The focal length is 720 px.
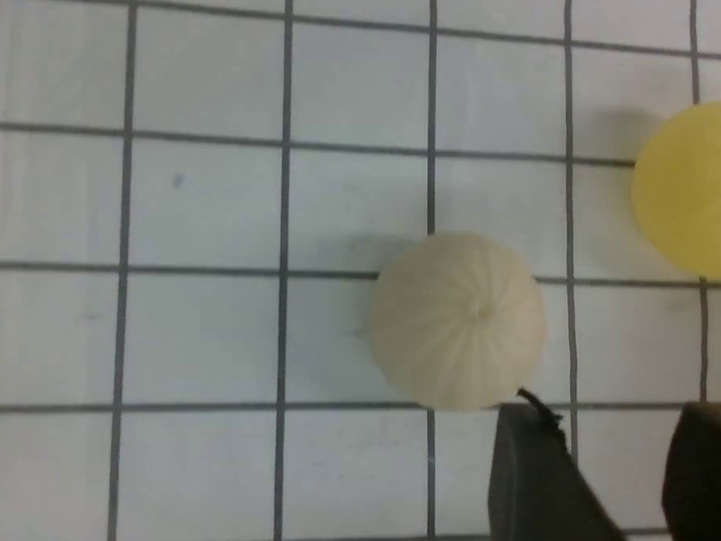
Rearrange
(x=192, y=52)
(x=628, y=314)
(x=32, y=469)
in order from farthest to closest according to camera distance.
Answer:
1. (x=628, y=314)
2. (x=192, y=52)
3. (x=32, y=469)

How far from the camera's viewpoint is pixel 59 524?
0.20 m

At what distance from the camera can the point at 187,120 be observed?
22.4 cm

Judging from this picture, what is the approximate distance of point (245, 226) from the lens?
0.736ft

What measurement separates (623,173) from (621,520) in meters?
0.12

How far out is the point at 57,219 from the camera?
0.700ft

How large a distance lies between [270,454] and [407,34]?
14.4cm

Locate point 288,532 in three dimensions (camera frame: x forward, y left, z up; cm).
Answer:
(21.8, 2.2, -8.0)

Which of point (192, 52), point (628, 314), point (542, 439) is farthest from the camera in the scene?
point (628, 314)

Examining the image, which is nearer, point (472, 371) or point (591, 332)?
point (472, 371)

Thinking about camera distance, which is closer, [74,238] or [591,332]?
[74,238]

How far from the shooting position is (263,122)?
0.23 metres

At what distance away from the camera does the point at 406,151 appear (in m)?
0.24

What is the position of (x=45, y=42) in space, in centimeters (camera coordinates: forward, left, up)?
(21.8, 9.6, 7.0)

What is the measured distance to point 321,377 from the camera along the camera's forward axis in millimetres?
224

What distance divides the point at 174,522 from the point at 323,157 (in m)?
0.12

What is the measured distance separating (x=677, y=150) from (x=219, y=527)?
0.18 meters

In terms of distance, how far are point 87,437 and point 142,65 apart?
115mm

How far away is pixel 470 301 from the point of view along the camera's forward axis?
0.21 m

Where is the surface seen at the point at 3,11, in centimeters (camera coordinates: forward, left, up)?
(21.6, 10.9, 7.9)

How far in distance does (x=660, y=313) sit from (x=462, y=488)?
91 millimetres

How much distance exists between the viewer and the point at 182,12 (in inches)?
8.95

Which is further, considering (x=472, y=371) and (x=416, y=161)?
(x=416, y=161)
